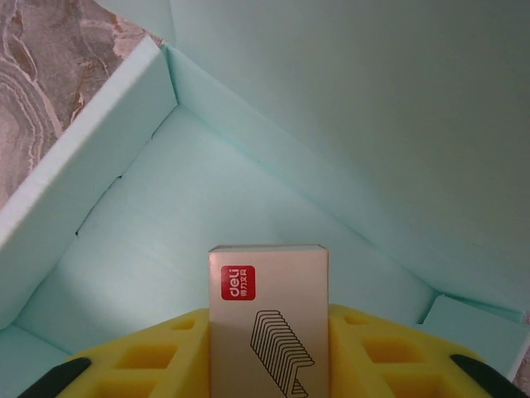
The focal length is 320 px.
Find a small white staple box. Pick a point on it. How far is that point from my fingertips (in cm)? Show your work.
Where the fingertips would meet: at (269, 322), depth ≈ 9.3 cm
Small white staple box: at (267, 315), depth ≈ 7.8 cm
Ahead = object depth - fingertip depth = 7.8 - 9.3 = -1.5 cm
Right of the fingertips ≈ -0.1 cm
Down from the fingertips ≈ -0.7 cm
Total distance = √(ahead² + right² + down²) = √((-1.5)² + (-0.1)² + (-0.7)²) = 1.7 cm
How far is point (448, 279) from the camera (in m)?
0.129
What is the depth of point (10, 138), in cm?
11.7
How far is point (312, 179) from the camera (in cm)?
11.9
